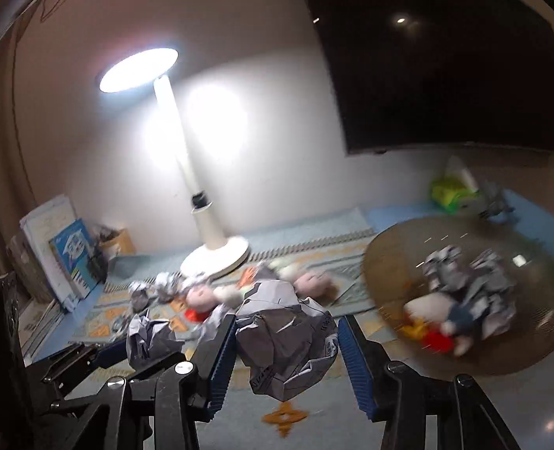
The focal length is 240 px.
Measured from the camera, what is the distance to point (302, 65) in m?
0.425

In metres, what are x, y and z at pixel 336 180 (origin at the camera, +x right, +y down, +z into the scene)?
(0.130, -0.101, 0.521)

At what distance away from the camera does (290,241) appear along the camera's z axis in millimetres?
498

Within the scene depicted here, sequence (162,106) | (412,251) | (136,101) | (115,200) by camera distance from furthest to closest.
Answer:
(115,200), (136,101), (162,106), (412,251)

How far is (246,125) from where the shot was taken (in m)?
0.486

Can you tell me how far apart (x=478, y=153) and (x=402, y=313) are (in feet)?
1.721

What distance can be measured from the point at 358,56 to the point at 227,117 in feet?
0.956

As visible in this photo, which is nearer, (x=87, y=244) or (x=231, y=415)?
(x=231, y=415)

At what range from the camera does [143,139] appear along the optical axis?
500 millimetres

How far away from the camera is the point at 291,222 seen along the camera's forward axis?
0.561 metres

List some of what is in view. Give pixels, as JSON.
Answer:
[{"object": "basket", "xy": [539, 333]}]

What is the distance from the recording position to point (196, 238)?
589 mm

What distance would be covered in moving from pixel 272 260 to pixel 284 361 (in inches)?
14.03

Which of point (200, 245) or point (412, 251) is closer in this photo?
point (412, 251)

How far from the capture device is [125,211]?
569mm

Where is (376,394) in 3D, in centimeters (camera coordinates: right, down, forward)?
(3.1, 5.2, 5.7)

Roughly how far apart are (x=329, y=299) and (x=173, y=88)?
0.532 metres

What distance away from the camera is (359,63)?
0.333m
